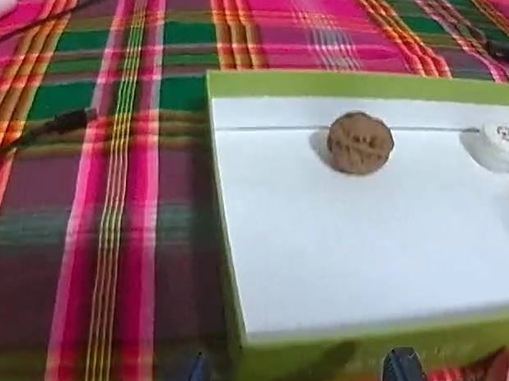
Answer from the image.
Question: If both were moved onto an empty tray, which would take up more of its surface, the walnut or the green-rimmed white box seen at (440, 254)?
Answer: the green-rimmed white box

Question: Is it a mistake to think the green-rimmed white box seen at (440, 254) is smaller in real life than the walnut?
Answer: yes

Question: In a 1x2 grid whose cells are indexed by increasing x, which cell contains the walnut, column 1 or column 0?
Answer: column 1

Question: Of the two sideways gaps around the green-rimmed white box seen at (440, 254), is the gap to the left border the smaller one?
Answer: no

